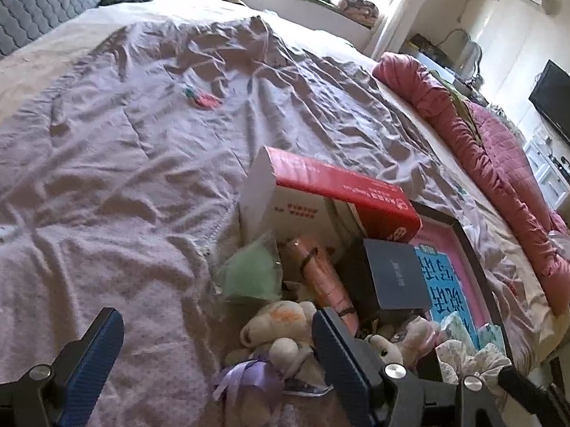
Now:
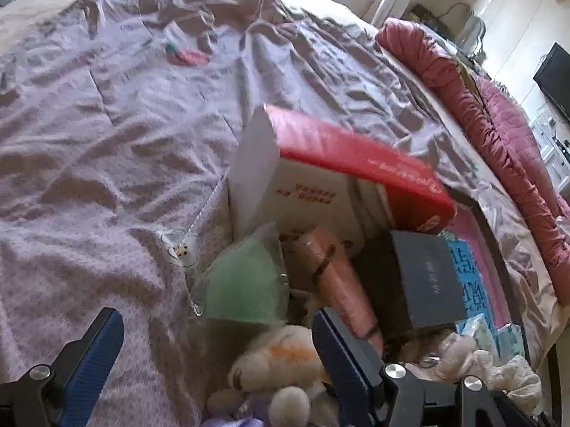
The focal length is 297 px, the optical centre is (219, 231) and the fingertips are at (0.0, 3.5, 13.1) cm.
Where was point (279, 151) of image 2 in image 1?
[275, 181]
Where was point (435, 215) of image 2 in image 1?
[401, 226]
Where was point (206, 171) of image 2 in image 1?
[222, 197]
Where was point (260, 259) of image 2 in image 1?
[262, 256]
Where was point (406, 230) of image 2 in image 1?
[377, 238]
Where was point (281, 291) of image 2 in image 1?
[276, 276]
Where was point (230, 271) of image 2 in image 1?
[241, 266]
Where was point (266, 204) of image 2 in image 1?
[266, 218]
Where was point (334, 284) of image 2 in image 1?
[315, 273]
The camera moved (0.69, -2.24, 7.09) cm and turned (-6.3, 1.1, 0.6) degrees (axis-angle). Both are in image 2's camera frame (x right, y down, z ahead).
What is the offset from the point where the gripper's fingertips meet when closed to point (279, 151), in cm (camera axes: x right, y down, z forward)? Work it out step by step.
Match in image 1: (275, 181)
Lens distortion: small
Corrected for the turn = (275, 181) rotated by (6.3, -1.1, -0.6) degrees = (270, 146)
Parallax in x = 270 - 279 = -9 px, too small to triangulate
Estimated depth ≈ 15.8 cm
Right of the camera ≈ 3.3 cm
Down from the camera ≈ -4.4 cm
Offset = (right, down, depth) - fingertips = (3.3, -4.4, 15.8) - (0.0, 3.5, 13.1) = (3.3, -7.9, 2.7) cm
If I closed now, would that point be between the fingertips? no
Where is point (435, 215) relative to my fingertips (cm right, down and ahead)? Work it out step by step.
Match in image 1: (401, 226)
Lens distortion: too large to triangulate
Estimated depth ≈ 19.3 cm
Right of the camera ≈ 17.4 cm
Down from the camera ≈ -1.3 cm
Offset = (right, down, depth) - fingertips = (17.4, -1.3, 19.3) - (0.0, 3.5, 13.1) = (17.4, -4.8, 6.2) cm
If I closed now, would that point be between the fingertips? no
